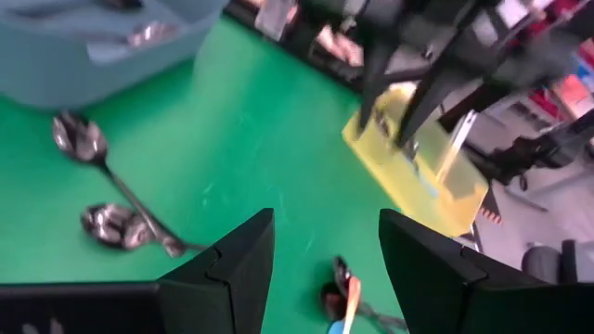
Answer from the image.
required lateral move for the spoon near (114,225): left
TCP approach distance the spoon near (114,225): 4.9 inches
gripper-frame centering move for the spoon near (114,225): left by 6.6 inches; down by 3.0 inches
